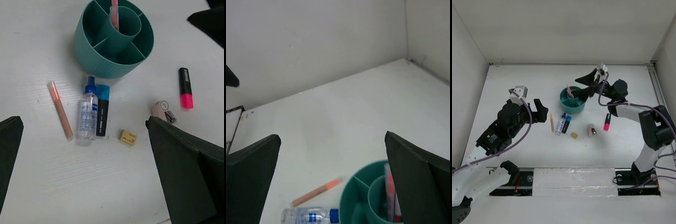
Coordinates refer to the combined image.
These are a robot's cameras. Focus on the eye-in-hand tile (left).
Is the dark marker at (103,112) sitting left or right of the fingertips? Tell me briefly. I'm going with right.
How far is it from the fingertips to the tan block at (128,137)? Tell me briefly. I'd put it at 288 mm.
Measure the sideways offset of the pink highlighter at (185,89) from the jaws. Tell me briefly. From here, 227 mm right.
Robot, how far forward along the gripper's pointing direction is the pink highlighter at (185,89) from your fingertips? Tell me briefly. About 249 mm.
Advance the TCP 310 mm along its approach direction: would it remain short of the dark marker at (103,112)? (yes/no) No.
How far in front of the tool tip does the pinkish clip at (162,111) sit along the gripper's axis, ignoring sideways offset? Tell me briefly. Looks like 179 mm.
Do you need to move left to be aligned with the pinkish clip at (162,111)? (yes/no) No.
